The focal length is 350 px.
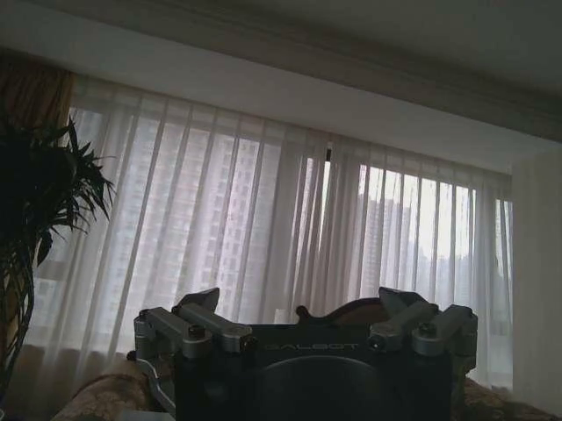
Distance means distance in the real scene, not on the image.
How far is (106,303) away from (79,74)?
5.236 feet

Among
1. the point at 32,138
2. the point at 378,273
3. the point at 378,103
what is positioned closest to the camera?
the point at 32,138

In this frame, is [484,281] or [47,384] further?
[484,281]

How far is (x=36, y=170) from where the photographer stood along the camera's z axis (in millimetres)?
1570

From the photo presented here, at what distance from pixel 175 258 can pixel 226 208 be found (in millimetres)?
513

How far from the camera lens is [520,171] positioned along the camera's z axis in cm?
259.0

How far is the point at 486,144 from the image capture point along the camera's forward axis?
246.0cm

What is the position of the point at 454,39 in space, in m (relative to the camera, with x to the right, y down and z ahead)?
(0.913, -0.935, 1.828)

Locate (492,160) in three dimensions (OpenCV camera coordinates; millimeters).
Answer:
(1686, -431, 2770)

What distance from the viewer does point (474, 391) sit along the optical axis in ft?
5.241

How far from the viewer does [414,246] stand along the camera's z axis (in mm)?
2929

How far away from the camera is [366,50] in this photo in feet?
6.509

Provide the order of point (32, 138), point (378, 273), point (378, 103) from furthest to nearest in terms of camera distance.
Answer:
point (378, 273)
point (378, 103)
point (32, 138)

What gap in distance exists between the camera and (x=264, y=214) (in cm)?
265.8

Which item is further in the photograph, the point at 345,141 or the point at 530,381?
the point at 345,141

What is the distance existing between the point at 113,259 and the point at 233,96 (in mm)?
1385

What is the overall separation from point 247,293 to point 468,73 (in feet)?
6.720

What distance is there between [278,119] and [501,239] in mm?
2302

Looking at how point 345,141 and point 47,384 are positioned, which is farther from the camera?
point 345,141

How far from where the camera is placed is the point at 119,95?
100.21 inches

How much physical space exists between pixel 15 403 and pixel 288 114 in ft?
8.477

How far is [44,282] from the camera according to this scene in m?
2.274

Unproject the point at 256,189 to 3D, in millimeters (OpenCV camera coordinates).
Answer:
(-201, -189, 2676)
